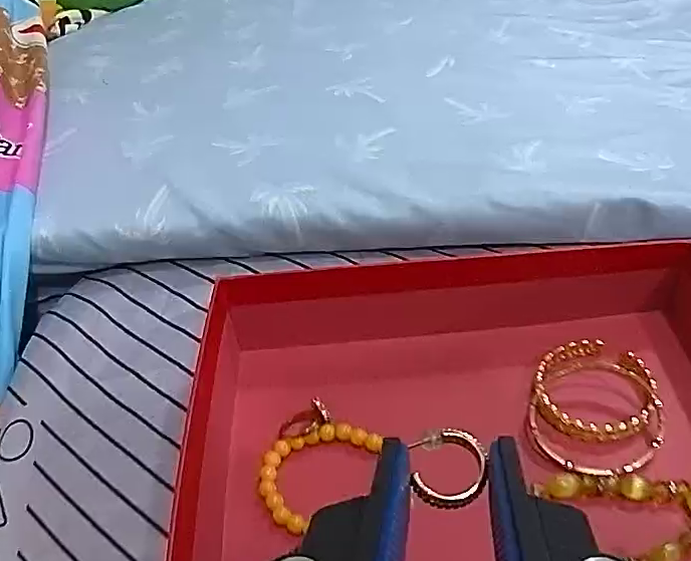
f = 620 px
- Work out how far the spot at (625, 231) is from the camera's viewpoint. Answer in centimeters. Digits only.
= 34
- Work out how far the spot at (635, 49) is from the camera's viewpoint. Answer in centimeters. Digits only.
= 52
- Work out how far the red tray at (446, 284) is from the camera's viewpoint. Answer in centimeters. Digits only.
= 29
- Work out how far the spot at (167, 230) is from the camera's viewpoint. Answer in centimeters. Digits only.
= 36
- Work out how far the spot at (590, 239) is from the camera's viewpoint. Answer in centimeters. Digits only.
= 34
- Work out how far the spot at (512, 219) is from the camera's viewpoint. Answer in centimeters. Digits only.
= 34
